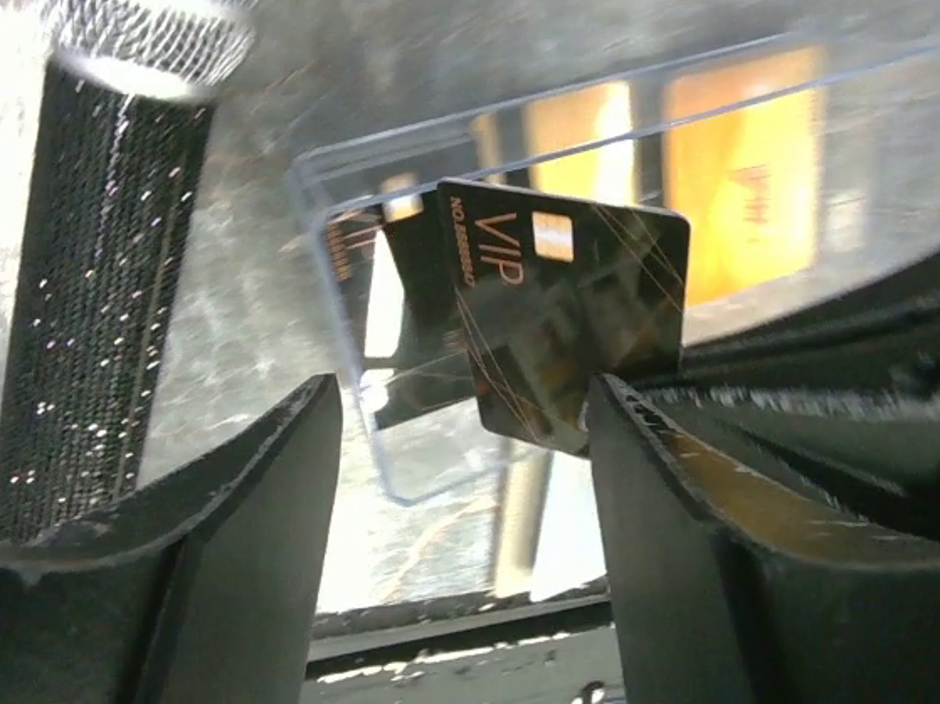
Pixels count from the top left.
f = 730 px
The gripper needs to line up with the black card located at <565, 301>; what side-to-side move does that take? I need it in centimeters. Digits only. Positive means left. -2.3
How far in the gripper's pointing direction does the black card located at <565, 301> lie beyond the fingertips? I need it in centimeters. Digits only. 2.6
